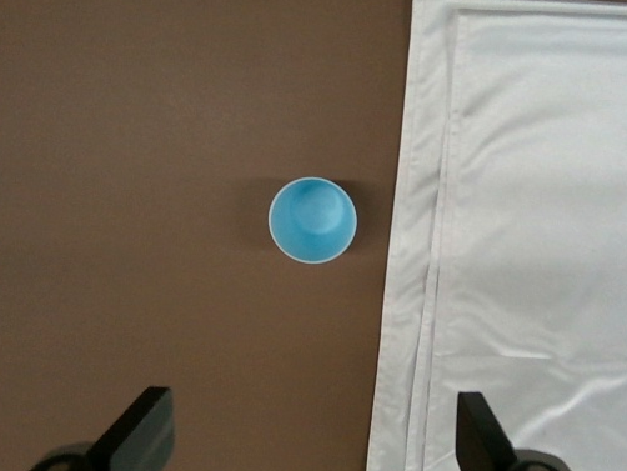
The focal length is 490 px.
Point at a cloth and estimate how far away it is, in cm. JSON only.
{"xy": [565, 262], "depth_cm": 50.9}
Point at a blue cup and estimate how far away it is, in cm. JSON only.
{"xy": [312, 213], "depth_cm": 50.3}
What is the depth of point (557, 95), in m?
0.482
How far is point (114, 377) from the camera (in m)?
0.535
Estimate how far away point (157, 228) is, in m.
0.510
